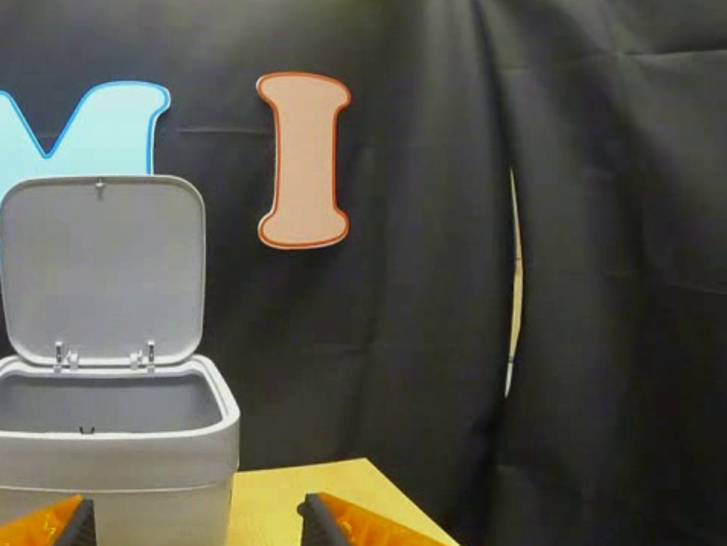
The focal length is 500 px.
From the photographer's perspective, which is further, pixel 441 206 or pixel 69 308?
pixel 441 206

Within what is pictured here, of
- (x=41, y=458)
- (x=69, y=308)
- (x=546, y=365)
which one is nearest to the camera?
(x=41, y=458)

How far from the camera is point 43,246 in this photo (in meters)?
0.35

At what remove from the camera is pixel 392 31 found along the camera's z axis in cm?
76.5

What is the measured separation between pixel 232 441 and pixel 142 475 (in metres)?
0.06

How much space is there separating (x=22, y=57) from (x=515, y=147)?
778mm

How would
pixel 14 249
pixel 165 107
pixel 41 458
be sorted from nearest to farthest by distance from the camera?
pixel 41 458
pixel 14 249
pixel 165 107

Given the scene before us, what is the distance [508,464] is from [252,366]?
496mm

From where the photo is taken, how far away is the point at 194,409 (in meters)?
0.42

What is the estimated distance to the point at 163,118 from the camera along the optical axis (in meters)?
0.59

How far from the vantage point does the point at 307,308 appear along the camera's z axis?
0.75 m

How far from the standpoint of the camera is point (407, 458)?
831 mm

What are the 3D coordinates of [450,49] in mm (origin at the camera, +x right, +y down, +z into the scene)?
(189, -445, 787)

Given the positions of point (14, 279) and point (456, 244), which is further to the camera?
point (456, 244)

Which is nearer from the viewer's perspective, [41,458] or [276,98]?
[41,458]

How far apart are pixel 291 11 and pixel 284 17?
22mm

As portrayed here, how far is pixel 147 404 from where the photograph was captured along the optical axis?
1.362 feet

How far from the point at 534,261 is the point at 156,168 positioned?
58.8 cm

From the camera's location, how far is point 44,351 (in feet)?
1.23

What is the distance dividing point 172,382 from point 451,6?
0.86m

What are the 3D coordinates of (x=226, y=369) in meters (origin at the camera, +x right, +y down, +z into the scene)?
(-0.200, 0.164, 0.685)

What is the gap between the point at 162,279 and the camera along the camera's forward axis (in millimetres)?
407

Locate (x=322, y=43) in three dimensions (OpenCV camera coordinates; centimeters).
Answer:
(-3.7, -41.6, 70.4)
